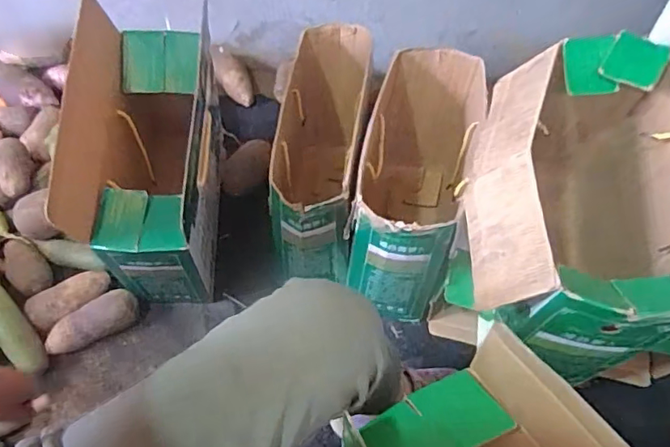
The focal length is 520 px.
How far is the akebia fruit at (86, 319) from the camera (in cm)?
93.1
